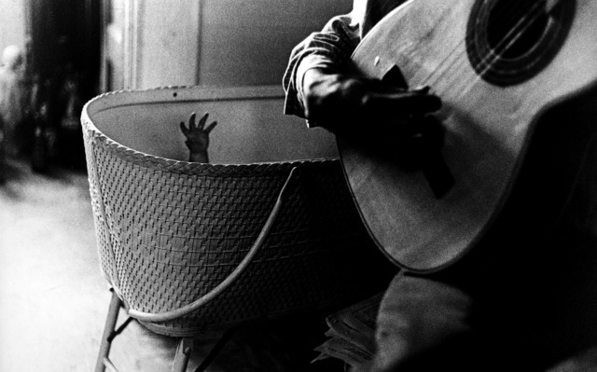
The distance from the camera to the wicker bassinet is two hundred six centimetres.
